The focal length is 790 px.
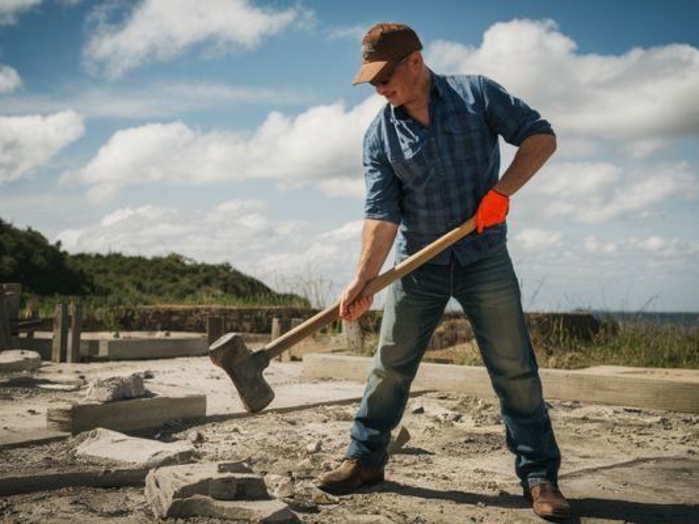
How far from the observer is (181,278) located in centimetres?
2022

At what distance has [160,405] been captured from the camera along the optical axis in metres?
5.54

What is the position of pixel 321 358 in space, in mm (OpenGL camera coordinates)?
(-286, -1001, -8249)

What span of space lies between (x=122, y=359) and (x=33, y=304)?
6601mm

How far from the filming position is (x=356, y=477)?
3754 millimetres

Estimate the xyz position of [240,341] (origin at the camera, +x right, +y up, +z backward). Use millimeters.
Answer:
(-513, -374, -3742)

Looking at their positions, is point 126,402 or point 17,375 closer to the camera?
point 126,402

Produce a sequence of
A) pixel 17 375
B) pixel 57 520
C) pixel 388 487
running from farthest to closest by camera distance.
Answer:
pixel 17 375
pixel 388 487
pixel 57 520

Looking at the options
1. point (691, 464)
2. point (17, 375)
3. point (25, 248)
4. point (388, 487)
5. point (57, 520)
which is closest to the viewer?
point (57, 520)

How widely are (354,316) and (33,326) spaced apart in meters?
7.97

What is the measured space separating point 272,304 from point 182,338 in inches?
138

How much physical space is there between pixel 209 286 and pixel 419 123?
16.5 metres

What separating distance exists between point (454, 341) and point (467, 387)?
9.93ft

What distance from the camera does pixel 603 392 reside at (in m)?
6.43

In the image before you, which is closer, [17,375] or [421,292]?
[421,292]

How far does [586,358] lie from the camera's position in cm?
849

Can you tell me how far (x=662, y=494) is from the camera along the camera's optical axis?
384 cm

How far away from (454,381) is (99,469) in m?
3.87

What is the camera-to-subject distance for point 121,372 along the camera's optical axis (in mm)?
8560

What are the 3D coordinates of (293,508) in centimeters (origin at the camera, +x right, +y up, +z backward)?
(-24, -107, -345)

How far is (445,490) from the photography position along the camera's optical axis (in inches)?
151

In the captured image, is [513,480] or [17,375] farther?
[17,375]

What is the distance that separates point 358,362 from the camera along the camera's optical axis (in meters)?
7.93
